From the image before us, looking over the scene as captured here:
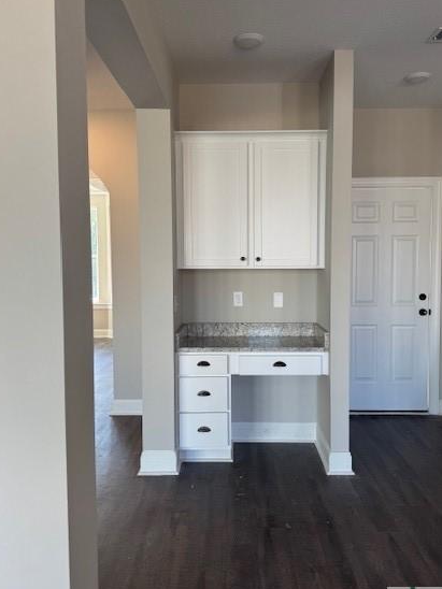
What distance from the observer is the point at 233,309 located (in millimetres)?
3434

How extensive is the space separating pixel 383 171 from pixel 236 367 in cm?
232

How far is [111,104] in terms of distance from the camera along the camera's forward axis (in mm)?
3851

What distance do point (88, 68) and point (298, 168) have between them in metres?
1.69

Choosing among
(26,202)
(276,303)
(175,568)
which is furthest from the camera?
(276,303)

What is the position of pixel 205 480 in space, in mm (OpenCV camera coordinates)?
(-100, 1257, 2844)

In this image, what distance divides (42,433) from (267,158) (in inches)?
99.9

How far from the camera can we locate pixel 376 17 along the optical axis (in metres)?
2.33

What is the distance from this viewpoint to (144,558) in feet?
6.92

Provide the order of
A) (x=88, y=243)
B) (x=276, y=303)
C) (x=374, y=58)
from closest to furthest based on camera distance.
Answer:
(x=88, y=243)
(x=374, y=58)
(x=276, y=303)

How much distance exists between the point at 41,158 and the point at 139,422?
3.35m

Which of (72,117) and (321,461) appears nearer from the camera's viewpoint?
(72,117)

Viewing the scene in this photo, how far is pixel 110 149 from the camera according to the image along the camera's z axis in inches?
158

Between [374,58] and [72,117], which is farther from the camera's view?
[374,58]

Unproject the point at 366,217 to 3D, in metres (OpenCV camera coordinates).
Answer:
(1.37, -0.73, 3.89)

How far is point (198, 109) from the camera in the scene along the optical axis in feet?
10.8

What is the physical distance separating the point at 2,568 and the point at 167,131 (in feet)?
8.19

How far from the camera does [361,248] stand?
392 centimetres

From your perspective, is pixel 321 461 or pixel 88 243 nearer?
pixel 88 243

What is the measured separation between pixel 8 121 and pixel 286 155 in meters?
2.36

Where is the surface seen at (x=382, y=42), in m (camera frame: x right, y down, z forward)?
(1.03, -1.62, 2.61)

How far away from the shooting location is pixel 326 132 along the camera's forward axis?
2942mm

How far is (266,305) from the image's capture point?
3.43 meters
